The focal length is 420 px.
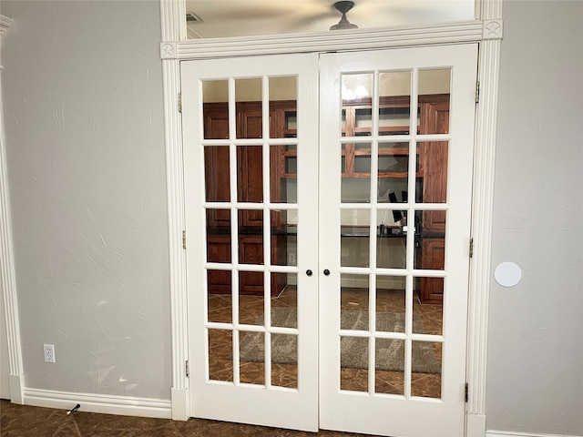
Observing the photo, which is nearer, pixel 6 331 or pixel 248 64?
pixel 248 64

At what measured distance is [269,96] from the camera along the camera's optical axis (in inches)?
88.8

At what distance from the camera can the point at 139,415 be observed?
99.3 inches

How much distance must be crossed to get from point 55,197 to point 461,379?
252cm

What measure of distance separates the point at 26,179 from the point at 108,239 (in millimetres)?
637

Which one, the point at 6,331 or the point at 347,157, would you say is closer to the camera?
the point at 347,157

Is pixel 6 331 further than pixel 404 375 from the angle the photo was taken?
Yes

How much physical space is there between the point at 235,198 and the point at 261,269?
421 millimetres

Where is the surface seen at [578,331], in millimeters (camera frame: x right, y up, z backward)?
(1416, -559, -2072)

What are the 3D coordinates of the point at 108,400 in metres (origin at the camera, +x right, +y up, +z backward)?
(-1.12, -1.11, -2.57)

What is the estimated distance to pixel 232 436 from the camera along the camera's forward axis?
2311 millimetres

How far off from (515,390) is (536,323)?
36 centimetres

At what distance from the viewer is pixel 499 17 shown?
1.98 meters

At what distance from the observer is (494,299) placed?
2.12 metres

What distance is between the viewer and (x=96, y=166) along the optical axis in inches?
96.3

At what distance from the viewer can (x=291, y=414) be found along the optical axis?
93.3 inches

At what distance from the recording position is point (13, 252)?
2.60m

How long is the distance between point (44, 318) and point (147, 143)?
1293mm

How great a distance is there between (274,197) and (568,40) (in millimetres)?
1592

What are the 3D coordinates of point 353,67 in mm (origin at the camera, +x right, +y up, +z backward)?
(319, 771, -2150)

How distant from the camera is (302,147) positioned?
2.23 meters
